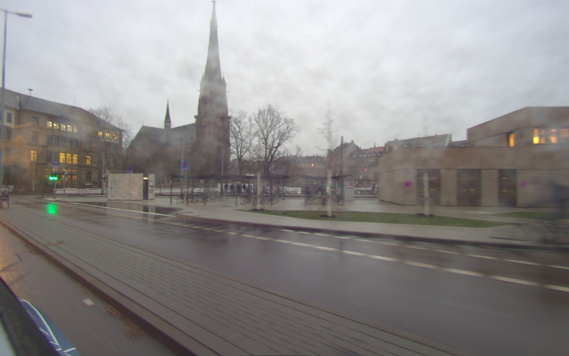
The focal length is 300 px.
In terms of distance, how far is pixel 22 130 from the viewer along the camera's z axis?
236 ft

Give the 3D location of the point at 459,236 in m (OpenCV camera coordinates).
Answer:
(5.31, 1.71, 8.73)

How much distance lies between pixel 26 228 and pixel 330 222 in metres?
10.7

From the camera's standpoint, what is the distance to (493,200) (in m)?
22.6

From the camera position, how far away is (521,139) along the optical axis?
913 inches

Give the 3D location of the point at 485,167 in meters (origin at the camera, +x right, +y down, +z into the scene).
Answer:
(15.76, -0.73, 22.72)

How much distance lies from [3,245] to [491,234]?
13.8 m

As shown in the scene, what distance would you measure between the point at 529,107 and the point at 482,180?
6345mm

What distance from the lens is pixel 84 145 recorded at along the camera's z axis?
75894mm

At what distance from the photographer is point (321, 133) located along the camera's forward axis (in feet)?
49.5

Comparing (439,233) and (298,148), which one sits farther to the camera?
(298,148)

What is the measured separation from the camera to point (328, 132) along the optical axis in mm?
15064

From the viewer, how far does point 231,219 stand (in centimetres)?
1345

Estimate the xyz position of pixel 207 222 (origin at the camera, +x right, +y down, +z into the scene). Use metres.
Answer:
(-3.19, 1.97, 13.04)

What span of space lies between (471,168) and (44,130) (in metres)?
93.4

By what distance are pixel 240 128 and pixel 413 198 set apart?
5520 cm

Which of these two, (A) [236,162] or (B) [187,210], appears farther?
(A) [236,162]

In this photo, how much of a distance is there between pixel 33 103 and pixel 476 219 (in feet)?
335

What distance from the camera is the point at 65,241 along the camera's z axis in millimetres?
7161

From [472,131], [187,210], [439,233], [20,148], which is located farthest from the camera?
[20,148]

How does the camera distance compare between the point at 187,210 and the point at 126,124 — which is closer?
the point at 187,210

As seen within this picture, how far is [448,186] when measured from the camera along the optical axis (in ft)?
75.5

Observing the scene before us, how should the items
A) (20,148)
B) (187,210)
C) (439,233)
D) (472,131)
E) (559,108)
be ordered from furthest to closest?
(20,148), (472,131), (559,108), (187,210), (439,233)
